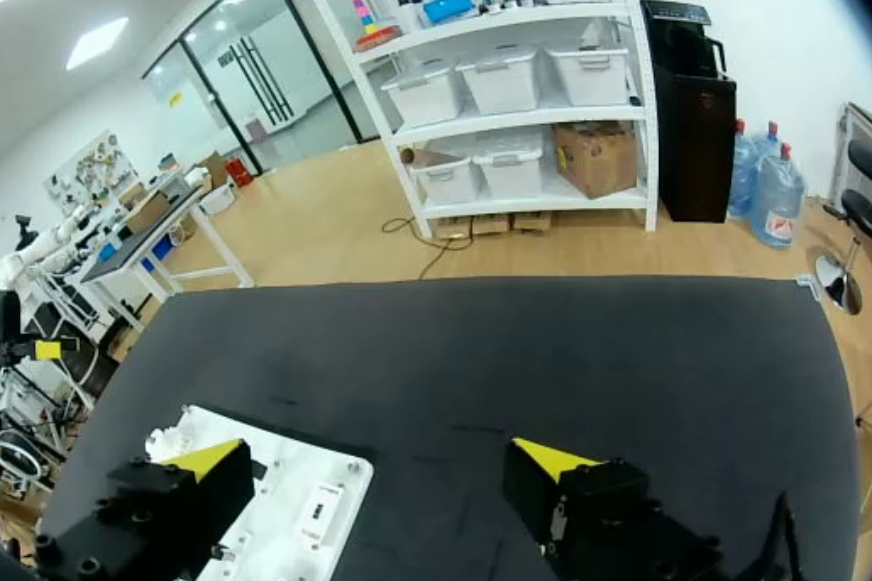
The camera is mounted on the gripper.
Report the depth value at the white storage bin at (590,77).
83.6 centimeters
